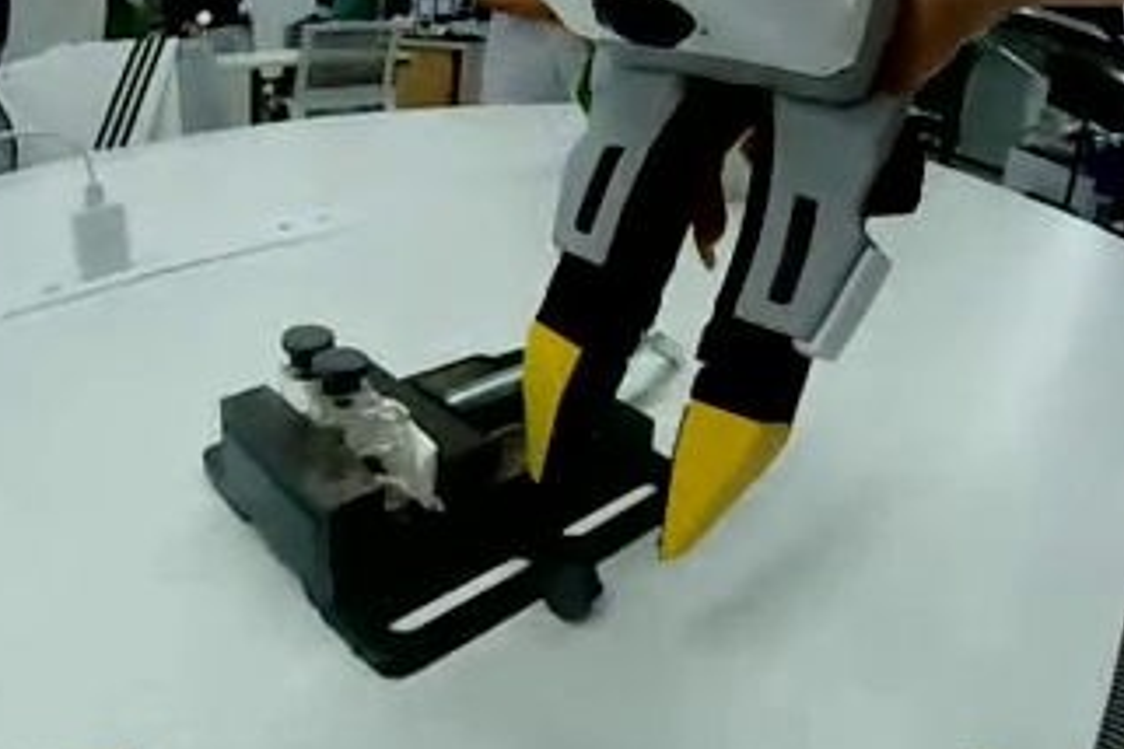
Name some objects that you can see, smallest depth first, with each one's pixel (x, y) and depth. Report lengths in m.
black plastic device: [404, 582], 0.227 m
white power adapter: [99, 225], 0.419 m
gray mesh chair: [344, 68], 2.880 m

